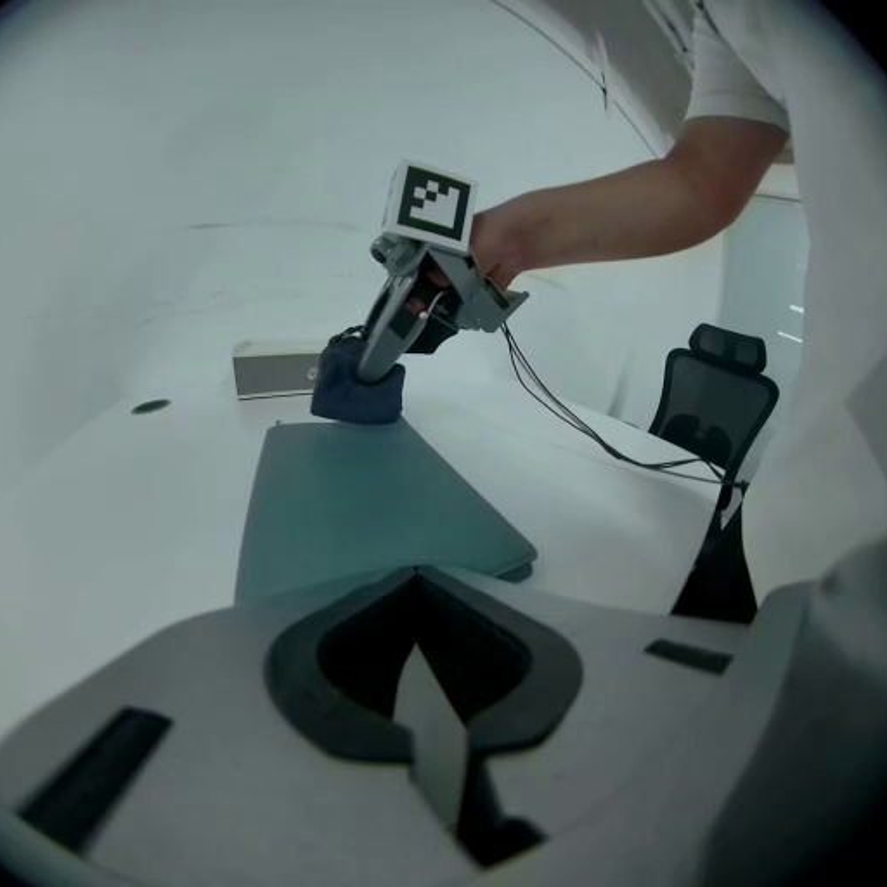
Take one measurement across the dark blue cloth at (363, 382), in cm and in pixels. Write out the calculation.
True size: about 7.5 cm
Endpoints: (320, 373), (401, 390)
Size in pixels = sqrt((401 - 320)^2 + (390 - 373)^2) = 83 px
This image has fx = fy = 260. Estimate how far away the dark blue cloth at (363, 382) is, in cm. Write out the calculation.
Distance = focal length * true size / size in pixels = 260 * 7.5 / 83 = 23.5 cm
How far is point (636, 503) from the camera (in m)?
0.19
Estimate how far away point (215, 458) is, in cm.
21.4
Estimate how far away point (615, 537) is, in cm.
15.4
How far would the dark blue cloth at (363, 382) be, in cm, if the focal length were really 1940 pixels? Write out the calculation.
Distance = focal length * true size / size in pixels = 1940 * 7.5 / 83 = 175.3 cm
